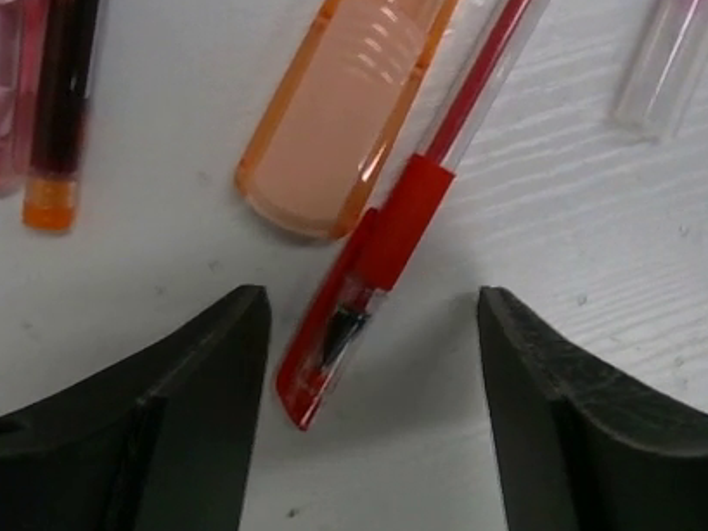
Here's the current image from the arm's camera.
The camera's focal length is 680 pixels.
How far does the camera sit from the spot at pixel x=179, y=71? Its depth is about 14.2 cm.
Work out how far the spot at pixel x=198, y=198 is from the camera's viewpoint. 14.8 cm.
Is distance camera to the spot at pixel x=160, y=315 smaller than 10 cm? No.
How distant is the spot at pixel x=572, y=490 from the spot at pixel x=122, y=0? About 12.5 cm.
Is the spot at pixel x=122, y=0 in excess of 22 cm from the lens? No.
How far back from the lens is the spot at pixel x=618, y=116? I'd say 14.6 cm.
